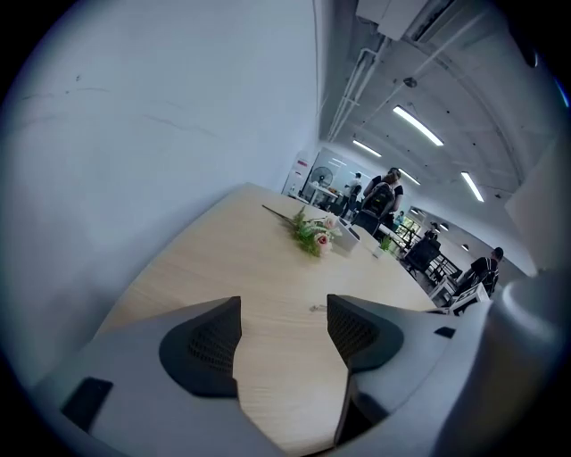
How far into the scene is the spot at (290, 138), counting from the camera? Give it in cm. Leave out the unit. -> 143.2
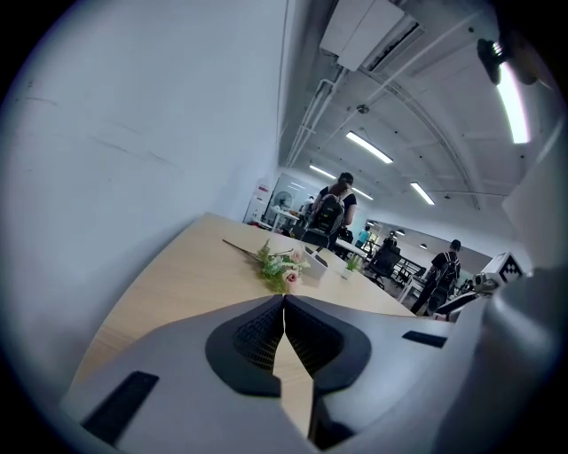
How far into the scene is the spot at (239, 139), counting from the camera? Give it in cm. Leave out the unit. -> 87.6
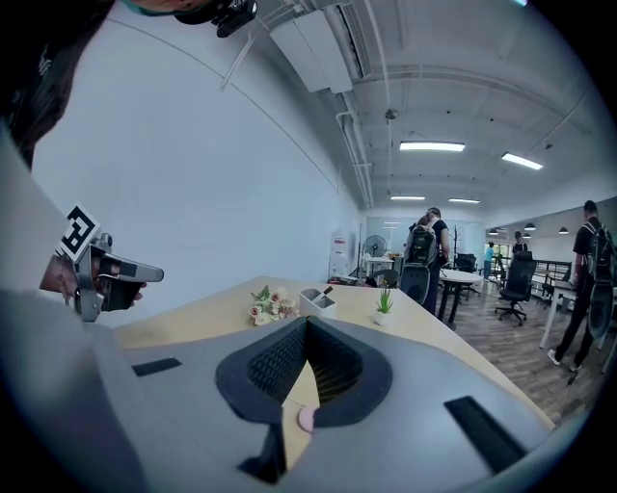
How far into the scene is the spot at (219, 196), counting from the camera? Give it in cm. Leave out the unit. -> 77.9
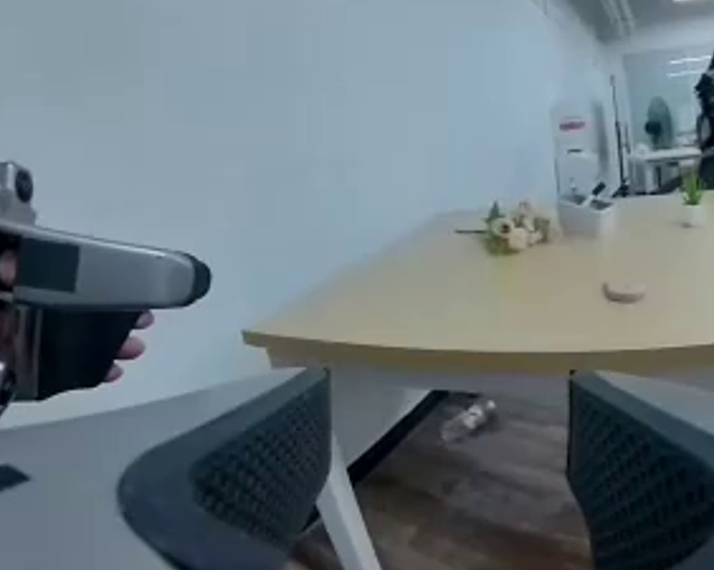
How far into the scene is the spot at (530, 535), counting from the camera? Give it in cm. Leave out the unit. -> 90.4
